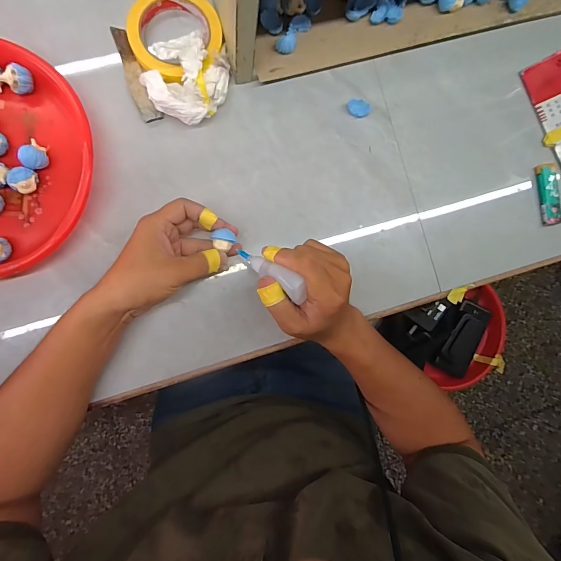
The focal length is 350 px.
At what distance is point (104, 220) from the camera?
39.5 centimetres

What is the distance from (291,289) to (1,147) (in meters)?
0.350

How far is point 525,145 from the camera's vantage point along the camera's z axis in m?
0.457

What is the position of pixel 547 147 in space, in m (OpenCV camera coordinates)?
(0.351, -0.176, 0.461)

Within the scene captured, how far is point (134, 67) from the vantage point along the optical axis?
1.303 ft

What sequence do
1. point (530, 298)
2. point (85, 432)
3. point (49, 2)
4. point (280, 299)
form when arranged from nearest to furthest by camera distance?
point (280, 299), point (49, 2), point (85, 432), point (530, 298)

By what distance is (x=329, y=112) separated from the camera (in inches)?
16.87

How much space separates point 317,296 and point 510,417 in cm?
126.8

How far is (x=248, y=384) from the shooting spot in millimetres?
575

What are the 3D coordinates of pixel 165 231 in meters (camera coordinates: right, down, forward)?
(-0.116, -0.049, 0.347)

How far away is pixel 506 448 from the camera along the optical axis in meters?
1.223

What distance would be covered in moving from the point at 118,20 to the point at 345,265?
39.2 cm

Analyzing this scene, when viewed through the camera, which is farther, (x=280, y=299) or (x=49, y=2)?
(x=49, y=2)

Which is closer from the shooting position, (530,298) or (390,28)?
(390,28)

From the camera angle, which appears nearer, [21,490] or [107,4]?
[21,490]

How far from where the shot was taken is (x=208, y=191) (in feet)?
1.345

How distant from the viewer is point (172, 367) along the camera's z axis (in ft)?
1.354

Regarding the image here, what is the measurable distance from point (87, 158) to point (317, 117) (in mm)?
270

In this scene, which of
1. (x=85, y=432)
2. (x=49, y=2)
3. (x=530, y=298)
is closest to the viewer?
(x=49, y=2)

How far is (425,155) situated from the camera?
44.8 cm

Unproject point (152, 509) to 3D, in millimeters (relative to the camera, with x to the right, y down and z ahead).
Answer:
(-135, 240, 368)

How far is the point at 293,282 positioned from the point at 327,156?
19.9cm

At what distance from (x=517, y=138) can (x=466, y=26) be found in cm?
15.4
